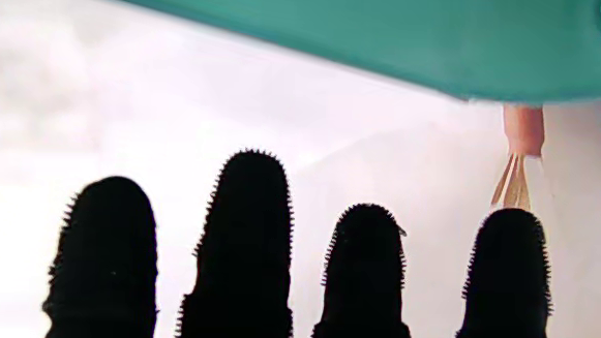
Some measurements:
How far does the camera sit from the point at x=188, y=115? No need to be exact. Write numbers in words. Forty-five centimetres.
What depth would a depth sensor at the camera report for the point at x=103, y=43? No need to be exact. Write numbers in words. Forty-two centimetres.
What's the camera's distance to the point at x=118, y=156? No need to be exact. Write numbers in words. Forty-two centimetres.
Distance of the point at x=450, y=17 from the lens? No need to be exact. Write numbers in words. Twenty-four centimetres.
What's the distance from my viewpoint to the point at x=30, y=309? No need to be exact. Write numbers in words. Thirty-eight centimetres.
